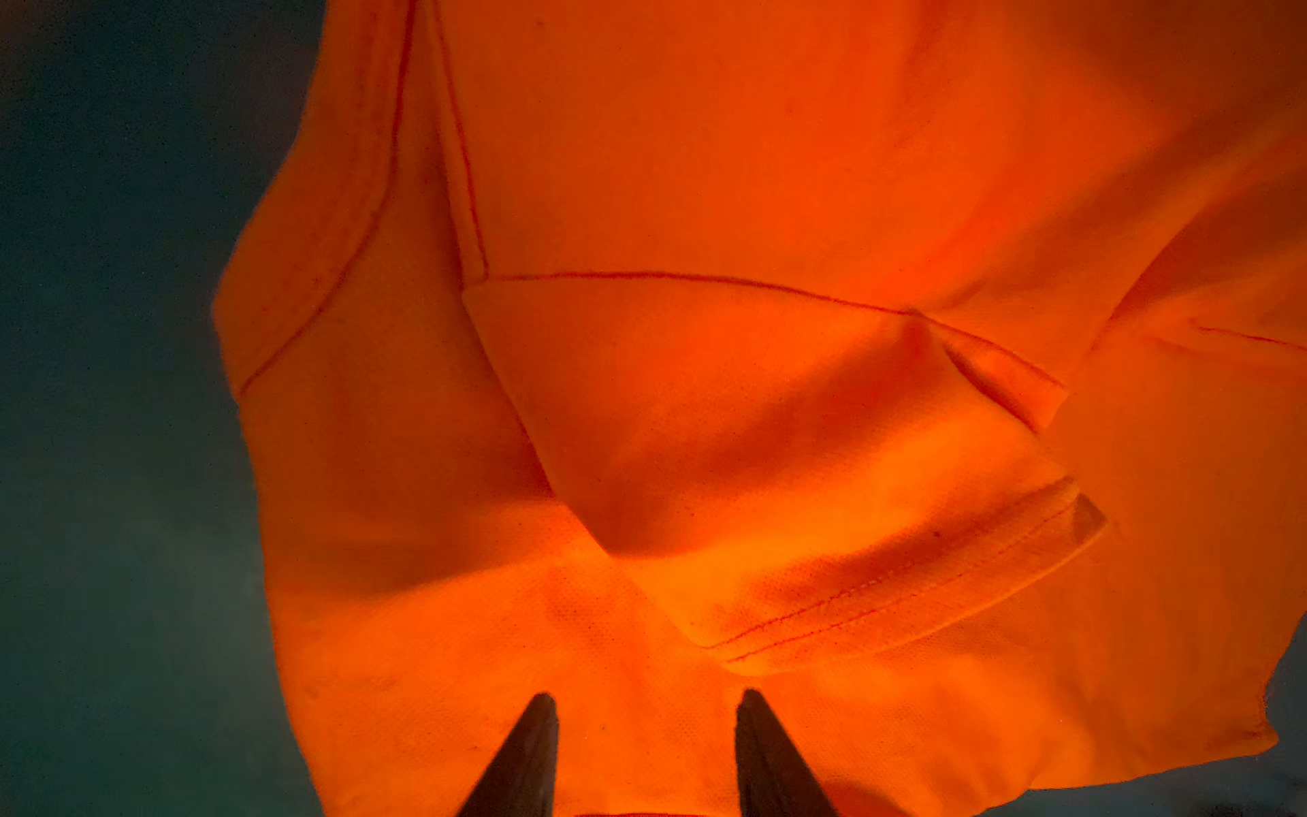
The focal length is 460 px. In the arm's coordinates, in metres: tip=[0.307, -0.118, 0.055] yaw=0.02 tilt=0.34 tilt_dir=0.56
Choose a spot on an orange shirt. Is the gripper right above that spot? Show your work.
Orange shirt: pixel (764, 342)
Spot straight below the gripper: (606, 579)
Offset right in the picture ≈ 0.043 m
Offset up in the picture ≈ 0.060 m
Picture right, in the arm's axes = (cos(yaw), sin(yaw)) = (cos(0.02), sin(0.02)) = (1.000, 0.020)
Picture up, in the arm's axes = (-sin(yaw), cos(yaw)) = (-0.020, 1.000)
Move = offset right × picture right + offset up × picture up = 0.043 × (1.000, 0.020) + 0.060 × (-0.020, 1.000) = (0.042, 0.061) m
Target = tip + move = (0.307, -0.118) + (0.042, 0.061) = (0.349, -0.057) m
Length of the move = √(0.042² + 0.061²) = 0.074 m
Lined up (within 0.02 m)? 0.074 ≥ 0.02, so no
